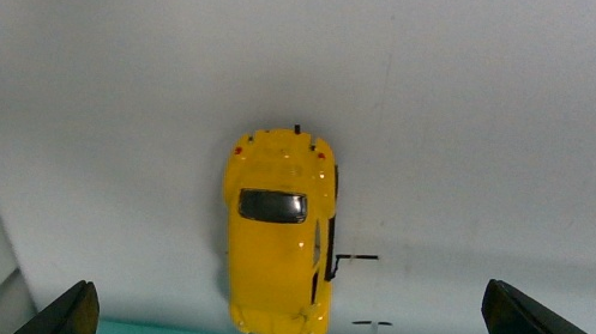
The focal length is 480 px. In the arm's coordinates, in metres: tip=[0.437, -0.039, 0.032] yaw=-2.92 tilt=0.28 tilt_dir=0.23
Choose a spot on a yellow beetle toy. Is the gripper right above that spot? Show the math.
Yellow beetle toy: at (278, 237)
Spot straight below the gripper: (337, 107)
Offset right in the image ≈ -0.012 m
Offset up in the image ≈ -0.040 m
Image right, in the arm's axes = (cos(yaw), sin(yaw)) = (cos(-2.92), sin(-2.92)) = (-0.976, -0.220)
Image up, in the arm's axes = (-sin(yaw), cos(yaw)) = (0.220, -0.976)
Move = offset right · image right + offset up · image up = -0.012 · (-0.976, -0.220) + (-0.040) · (0.220, -0.976) = (0.003, 0.042) m
Target = tip + move = (0.437, -0.039) + (0.003, 0.042) = (0.440, 0.003) m
Length of the move = √(0.003² + 0.042²) = 0.042 m
Lined up (within 0.02 m)? 0.042 ≥ 0.02, so no
